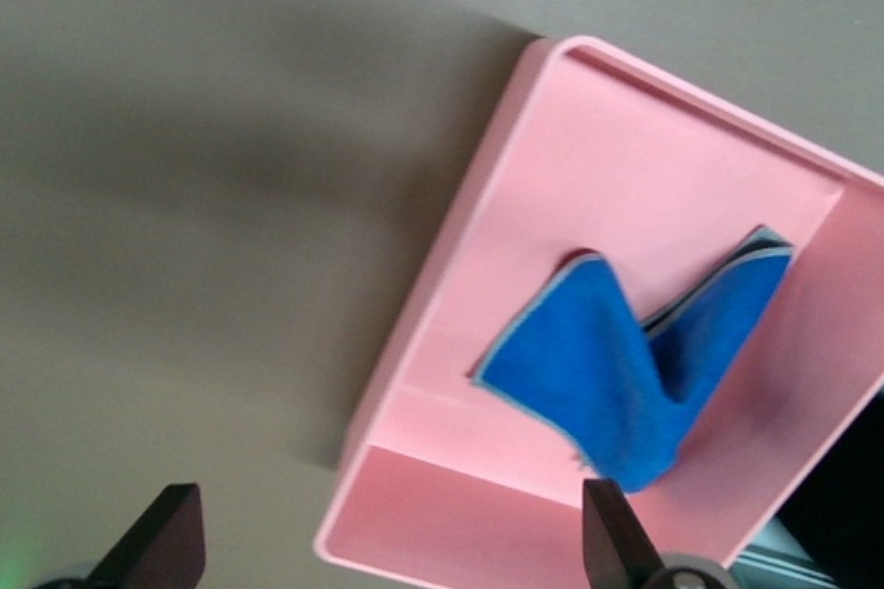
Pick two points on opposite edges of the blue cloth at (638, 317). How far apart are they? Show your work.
Actual span ≈ 11.0 cm
Endpoints: (566, 264), (720, 378)
Span in pixels = √((720 - 566)² + (378 - 264)²) = 192 px
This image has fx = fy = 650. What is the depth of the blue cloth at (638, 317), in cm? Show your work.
Distance from the camera = focal length × actual span / span in pixels = 650 × 11.0 / 192 = 37.2 cm
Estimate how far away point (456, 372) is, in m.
0.443
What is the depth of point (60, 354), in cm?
43.1
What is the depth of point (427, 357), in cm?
43.8
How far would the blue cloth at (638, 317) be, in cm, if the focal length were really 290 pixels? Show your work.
Distance from the camera = focal length × actual span / span in pixels = 290 × 11.0 / 192 = 16.6 cm
